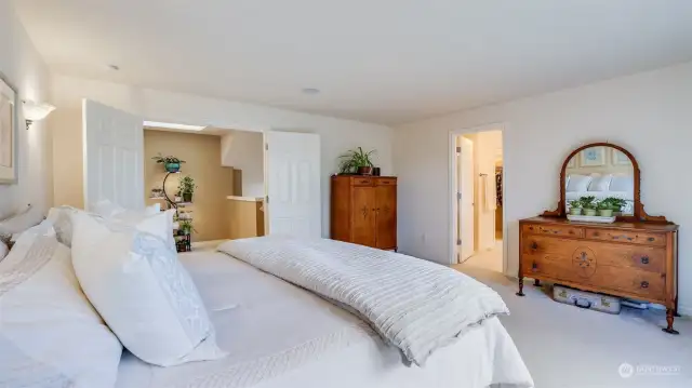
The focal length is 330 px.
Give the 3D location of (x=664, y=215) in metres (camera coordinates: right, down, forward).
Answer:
(2.88, 0.20, 3.01)

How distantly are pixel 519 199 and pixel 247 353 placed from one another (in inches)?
152

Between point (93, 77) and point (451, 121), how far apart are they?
4129mm

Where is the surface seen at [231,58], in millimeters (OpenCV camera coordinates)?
(-922, -1092, 2691)

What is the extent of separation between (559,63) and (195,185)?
603cm

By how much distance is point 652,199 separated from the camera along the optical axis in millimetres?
3086

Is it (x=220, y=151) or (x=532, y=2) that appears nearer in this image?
(x=532, y=2)

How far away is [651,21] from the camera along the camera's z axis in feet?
6.93

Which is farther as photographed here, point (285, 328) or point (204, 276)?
point (204, 276)

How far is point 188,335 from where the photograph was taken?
93 cm

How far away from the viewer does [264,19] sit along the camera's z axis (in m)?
2.08

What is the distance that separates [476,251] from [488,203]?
1032 millimetres

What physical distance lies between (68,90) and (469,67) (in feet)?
11.9

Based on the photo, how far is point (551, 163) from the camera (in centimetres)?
372

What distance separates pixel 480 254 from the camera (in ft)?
18.0

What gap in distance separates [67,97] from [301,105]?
7.54ft

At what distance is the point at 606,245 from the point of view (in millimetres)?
2906

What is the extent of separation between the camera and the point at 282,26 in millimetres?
2162

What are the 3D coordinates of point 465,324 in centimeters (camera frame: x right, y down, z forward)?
(45, 49, 126)

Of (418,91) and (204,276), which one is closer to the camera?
(204,276)

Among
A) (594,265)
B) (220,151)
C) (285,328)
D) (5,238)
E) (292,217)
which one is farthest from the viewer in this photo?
(220,151)

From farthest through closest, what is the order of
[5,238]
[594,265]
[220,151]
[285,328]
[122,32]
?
1. [220,151]
2. [594,265]
3. [122,32]
4. [5,238]
5. [285,328]

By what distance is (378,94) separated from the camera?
3.70 m
